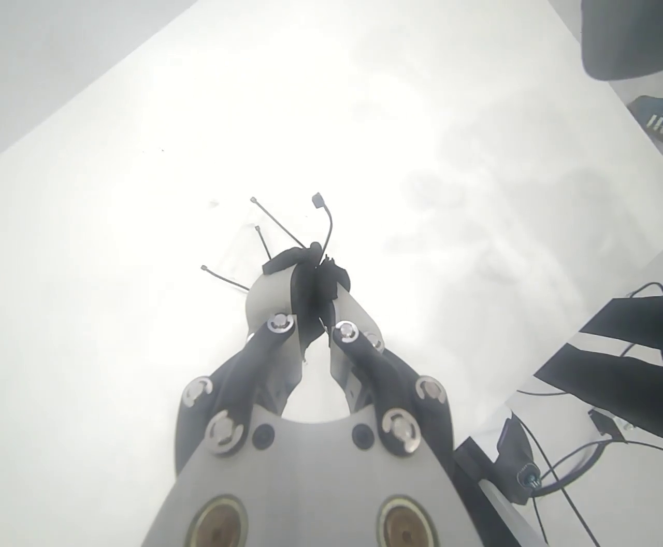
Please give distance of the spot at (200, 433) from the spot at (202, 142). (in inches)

11.8 inches

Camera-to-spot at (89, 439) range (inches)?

10.0 inches

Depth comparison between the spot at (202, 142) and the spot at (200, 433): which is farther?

the spot at (202, 142)

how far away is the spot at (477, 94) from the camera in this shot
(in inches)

11.3 inches

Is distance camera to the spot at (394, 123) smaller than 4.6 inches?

no

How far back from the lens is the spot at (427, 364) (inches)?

11.0 inches

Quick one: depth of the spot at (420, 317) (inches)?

11.0 inches

